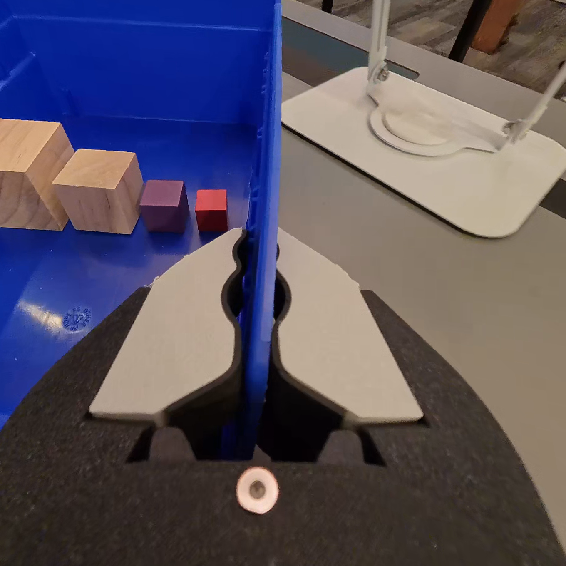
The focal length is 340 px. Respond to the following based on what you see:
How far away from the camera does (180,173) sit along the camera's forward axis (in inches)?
9.97

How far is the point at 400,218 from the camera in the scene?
25.3 cm

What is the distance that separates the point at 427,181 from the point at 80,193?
0.250 meters

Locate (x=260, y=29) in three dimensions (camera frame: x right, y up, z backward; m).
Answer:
(-0.018, 0.193, -0.240)

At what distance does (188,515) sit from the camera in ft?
0.157

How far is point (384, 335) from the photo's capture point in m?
0.084

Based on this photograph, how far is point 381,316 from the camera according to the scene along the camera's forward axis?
89mm

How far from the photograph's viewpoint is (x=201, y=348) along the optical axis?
2.98 inches

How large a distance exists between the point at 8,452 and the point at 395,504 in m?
0.062

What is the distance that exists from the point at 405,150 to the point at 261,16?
6.07 inches

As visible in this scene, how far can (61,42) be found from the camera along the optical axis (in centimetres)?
23.6

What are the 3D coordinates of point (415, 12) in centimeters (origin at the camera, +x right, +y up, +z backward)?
(98.1, 204.3, -248.2)

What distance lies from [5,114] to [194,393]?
27.9cm

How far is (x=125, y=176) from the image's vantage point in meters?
0.193

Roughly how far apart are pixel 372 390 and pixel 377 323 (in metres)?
0.021

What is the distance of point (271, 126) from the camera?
13.6 centimetres

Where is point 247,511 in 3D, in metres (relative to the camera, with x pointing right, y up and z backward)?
(-0.005, -0.032, -0.050)

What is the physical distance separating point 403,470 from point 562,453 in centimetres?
16.7
